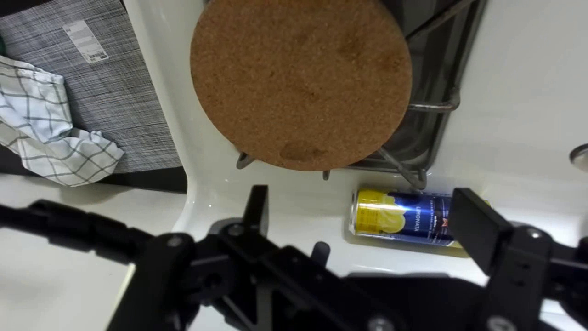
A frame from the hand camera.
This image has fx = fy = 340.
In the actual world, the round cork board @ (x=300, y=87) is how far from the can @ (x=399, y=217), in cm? 18.6 cm
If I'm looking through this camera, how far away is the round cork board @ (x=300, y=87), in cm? Its depth is about 28.1 cm.
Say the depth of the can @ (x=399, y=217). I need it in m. 0.369 m.
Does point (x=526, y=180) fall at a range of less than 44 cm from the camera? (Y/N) Y
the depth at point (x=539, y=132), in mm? Point (x=539, y=132) sits about 315 mm away.
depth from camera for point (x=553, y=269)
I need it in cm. Its depth is about 11.0 cm.
